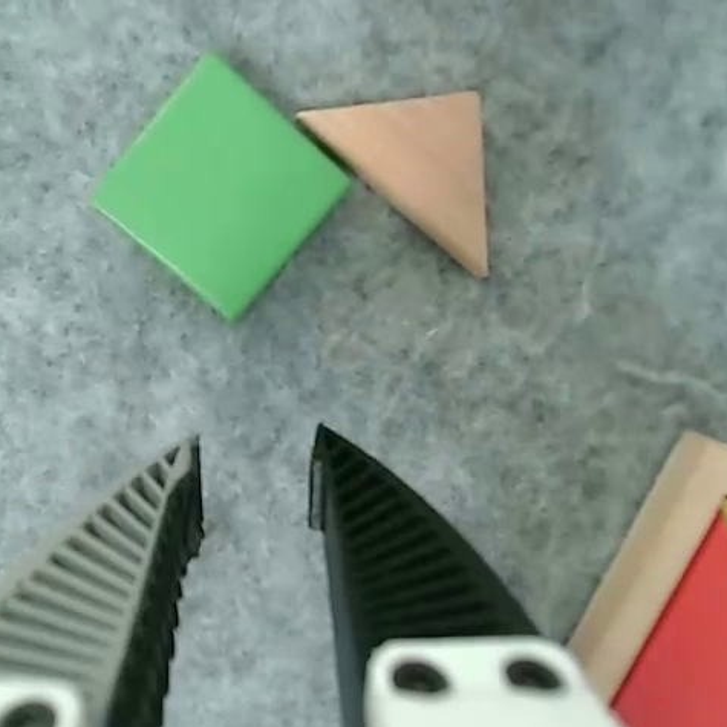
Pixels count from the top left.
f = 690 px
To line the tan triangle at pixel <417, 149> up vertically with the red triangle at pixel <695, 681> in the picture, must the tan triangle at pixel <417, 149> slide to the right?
Yes.

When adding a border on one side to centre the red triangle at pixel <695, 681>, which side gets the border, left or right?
Right.

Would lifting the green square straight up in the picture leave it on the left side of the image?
Yes.

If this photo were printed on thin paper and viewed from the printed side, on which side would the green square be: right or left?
Left.

